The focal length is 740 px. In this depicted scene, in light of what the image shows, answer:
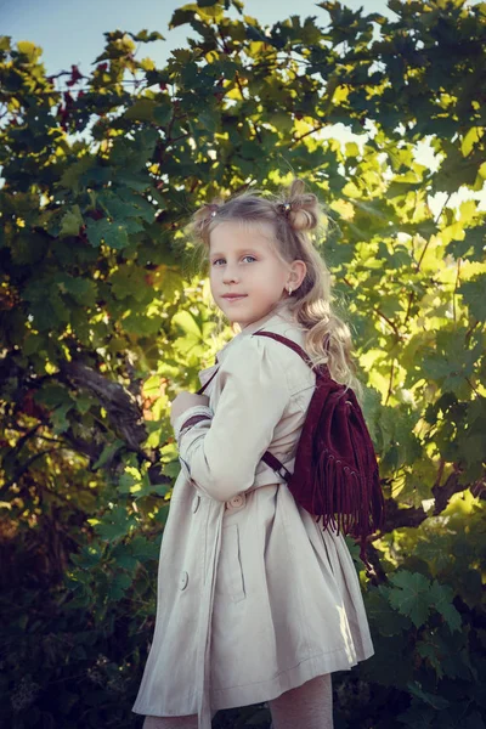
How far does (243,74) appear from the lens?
9.41 ft

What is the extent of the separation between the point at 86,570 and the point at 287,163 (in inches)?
64.7

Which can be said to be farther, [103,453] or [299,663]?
[103,453]

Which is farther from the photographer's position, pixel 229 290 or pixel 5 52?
pixel 5 52

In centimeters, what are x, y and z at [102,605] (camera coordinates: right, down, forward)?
(-48, 83, 255)

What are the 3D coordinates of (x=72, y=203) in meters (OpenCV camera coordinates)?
(-0.59, -0.56, 2.58)

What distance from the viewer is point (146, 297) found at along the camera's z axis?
304cm

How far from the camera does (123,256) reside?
2982 millimetres

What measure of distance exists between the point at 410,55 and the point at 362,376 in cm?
116

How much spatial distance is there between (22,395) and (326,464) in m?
2.09

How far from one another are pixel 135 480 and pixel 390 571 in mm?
983

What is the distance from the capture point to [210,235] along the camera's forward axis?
1852 mm

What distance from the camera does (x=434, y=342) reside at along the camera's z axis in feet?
9.37

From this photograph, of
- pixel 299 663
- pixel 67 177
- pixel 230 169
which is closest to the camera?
pixel 299 663

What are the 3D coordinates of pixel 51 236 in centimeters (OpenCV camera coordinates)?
(-73, -49, 284)

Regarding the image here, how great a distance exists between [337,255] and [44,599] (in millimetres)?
2189

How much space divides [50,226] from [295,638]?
1.67 metres

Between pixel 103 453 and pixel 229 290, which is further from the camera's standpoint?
pixel 103 453

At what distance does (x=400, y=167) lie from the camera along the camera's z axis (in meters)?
3.05

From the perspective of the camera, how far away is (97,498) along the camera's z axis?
3.47 meters

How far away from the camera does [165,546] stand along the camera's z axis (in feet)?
5.70

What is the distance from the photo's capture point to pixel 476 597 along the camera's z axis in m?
2.49

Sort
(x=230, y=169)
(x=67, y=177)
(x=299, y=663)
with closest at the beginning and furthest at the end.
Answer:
1. (x=299, y=663)
2. (x=67, y=177)
3. (x=230, y=169)
